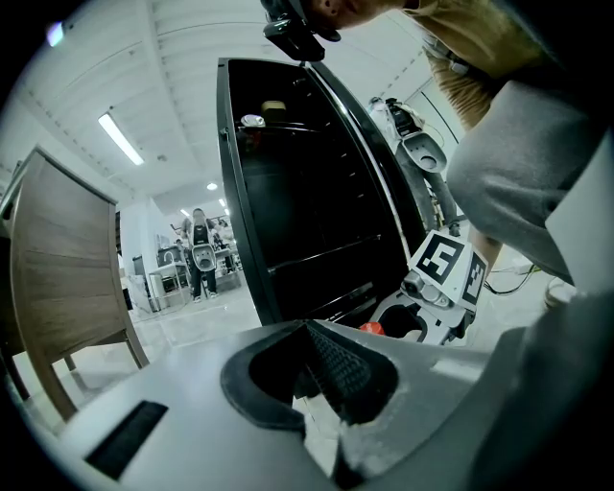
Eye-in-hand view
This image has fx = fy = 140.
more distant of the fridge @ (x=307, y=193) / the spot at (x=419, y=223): The fridge @ (x=307, y=193).
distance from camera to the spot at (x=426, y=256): 158 millimetres.
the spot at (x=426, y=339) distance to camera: 118 millimetres.
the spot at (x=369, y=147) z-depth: 339 millimetres.
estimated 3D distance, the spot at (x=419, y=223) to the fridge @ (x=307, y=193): 398 millimetres.
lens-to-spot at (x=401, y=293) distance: 193 millimetres.
